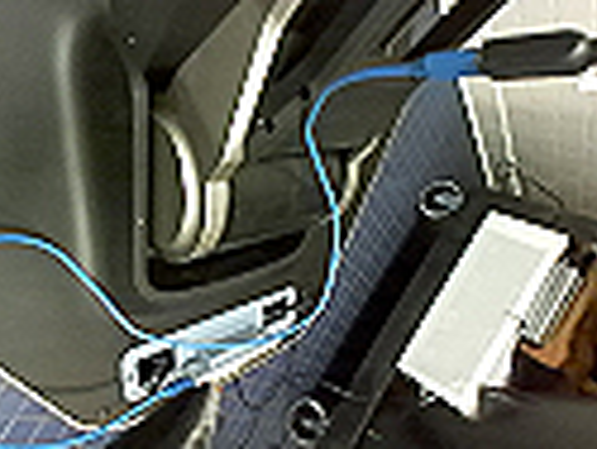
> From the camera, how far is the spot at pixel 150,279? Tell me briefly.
Relative to the camera, the spot at pixel 150,279 sits at a depth of 0.35m.
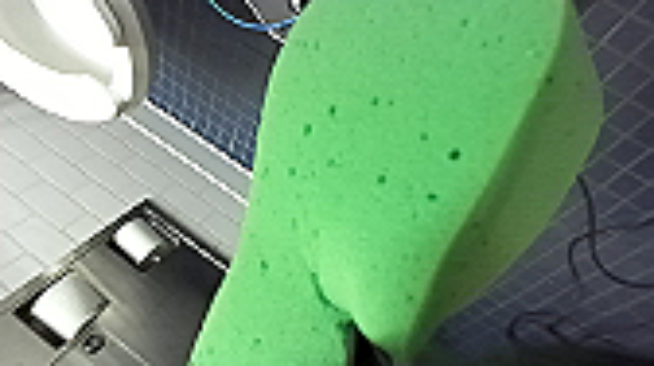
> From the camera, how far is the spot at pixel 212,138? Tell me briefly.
Relative to the camera, the spot at pixel 212,138 sits at a depth of 1.13m.
